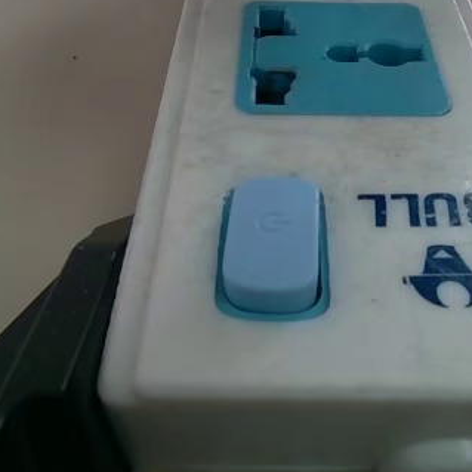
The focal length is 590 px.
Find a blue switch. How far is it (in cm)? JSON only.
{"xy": [271, 255], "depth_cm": 6.6}
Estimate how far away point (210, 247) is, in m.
0.070
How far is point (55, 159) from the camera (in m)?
0.129
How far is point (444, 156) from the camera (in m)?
0.081
